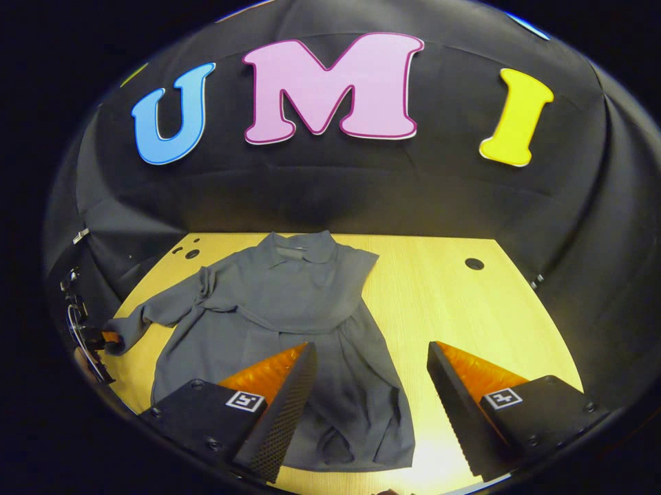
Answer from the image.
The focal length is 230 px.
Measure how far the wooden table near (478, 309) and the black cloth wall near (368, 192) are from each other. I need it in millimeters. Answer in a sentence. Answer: The direct distance between the wooden table near (478, 309) and the black cloth wall near (368, 192) works out to 404 millimeters.
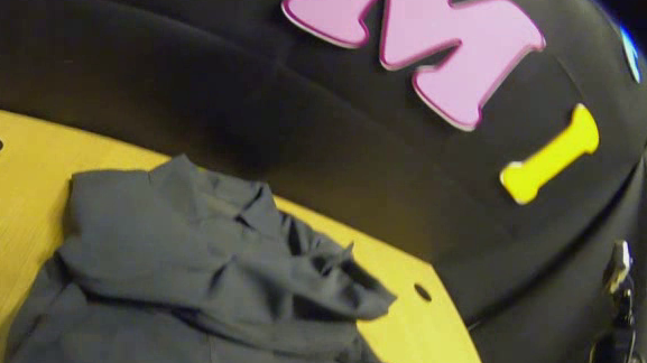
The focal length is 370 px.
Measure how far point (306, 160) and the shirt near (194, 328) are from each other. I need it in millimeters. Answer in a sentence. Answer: The direct distance between point (306, 160) and the shirt near (194, 328) works out to 375 millimeters.
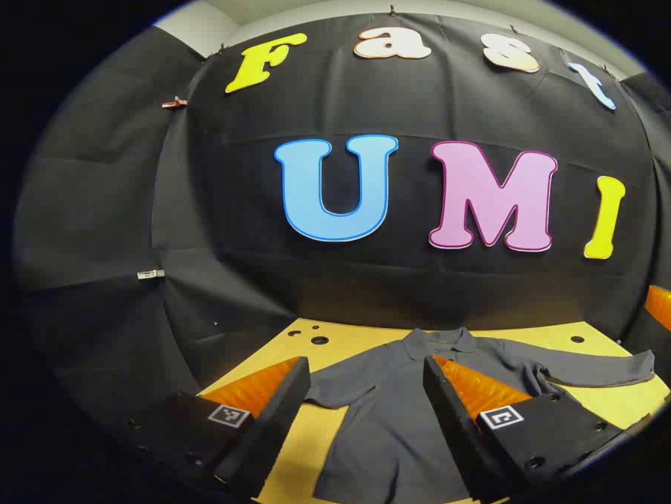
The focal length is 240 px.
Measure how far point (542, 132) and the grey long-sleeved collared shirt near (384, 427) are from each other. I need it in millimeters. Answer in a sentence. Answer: The direct distance between point (542, 132) and the grey long-sleeved collared shirt near (384, 427) works out to 855 millimeters.
